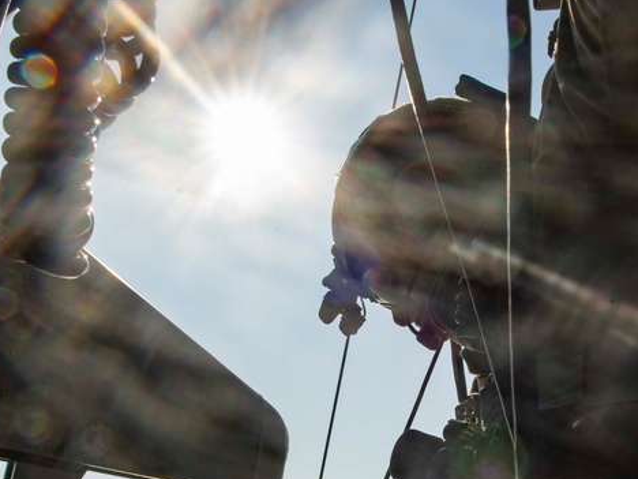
the helmet seen at [421, 212]_width - 0.24 meters
depth of the black wire seen at [329, 433] - 1.44 meters
the helmet seen at [421, 212] z distance from camera - 1.15 meters
